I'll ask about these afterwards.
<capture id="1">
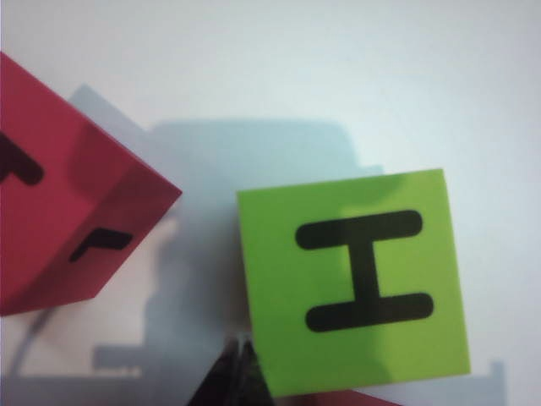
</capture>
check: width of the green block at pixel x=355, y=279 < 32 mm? No.
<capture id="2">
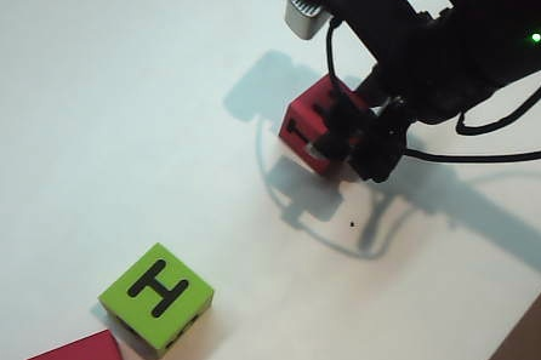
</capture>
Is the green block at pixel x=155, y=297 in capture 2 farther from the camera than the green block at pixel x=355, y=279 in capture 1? Yes.
